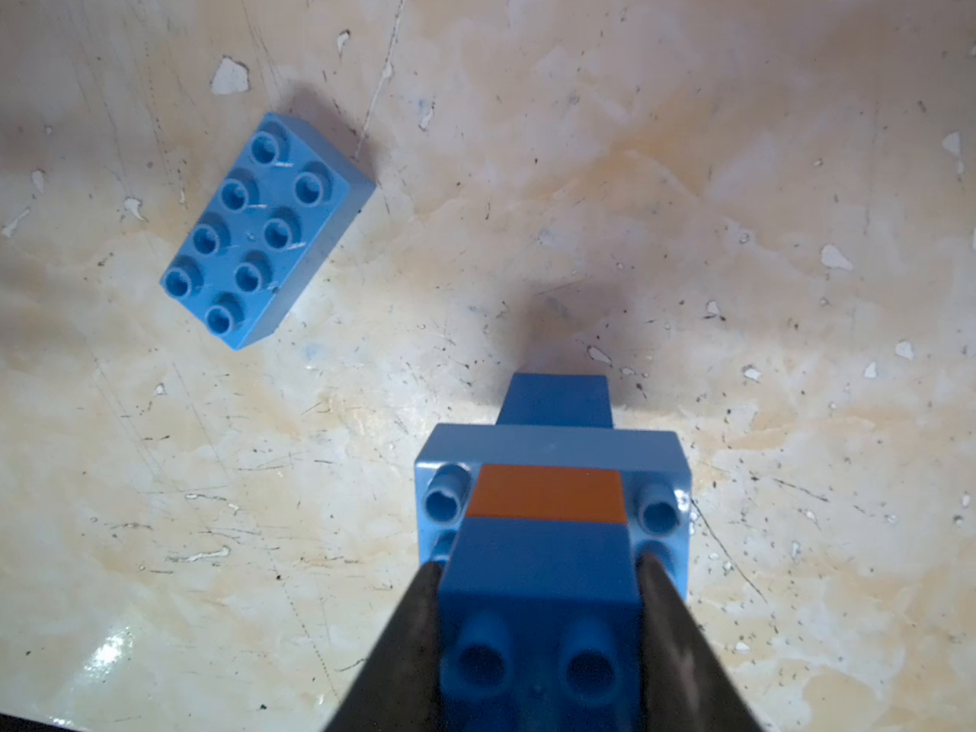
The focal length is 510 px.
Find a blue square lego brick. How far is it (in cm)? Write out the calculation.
Pixel: (289, 196)
Endpoints: (201, 320), (327, 142)
Size in pixels = sqrt((327 - 201)^2 + (320 - 142)^2) = 218 px
Real size: about 6.3 cm
Distance from the camera = focal length * real size / size in pixels = 510 * 6.3 / 218 = 14.7 cm
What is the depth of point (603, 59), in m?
0.155
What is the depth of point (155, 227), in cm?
17.7
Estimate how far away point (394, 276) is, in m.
0.172
